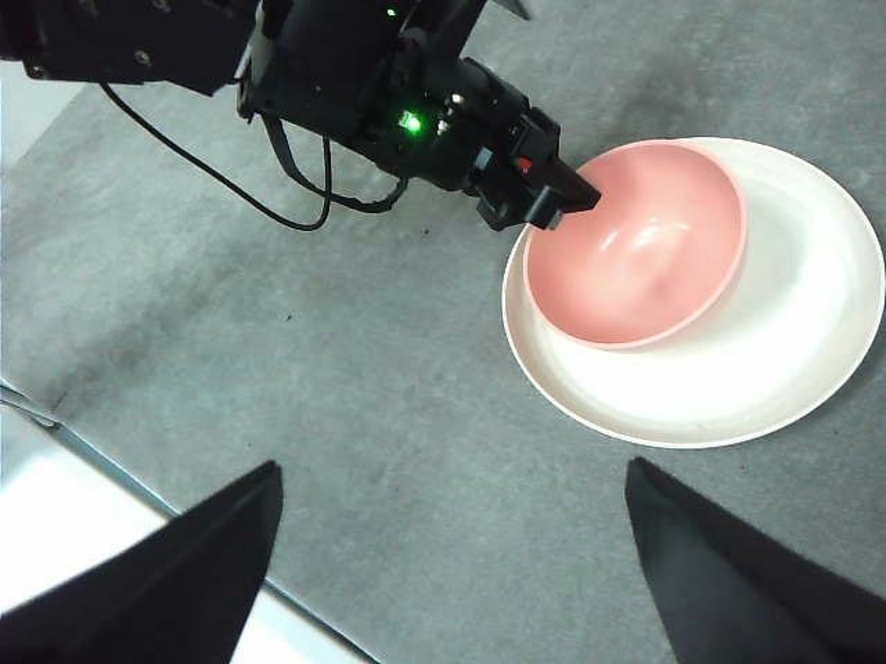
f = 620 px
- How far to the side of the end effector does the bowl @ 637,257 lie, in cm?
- Close to 11 cm to the right.
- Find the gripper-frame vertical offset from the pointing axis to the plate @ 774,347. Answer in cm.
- Go 6 cm down.
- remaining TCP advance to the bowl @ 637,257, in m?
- That'd be 0.27 m.
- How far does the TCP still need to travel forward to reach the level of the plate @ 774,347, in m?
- 0.21 m.
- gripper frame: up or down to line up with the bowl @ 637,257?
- It's down.
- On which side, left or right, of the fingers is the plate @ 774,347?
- Right.
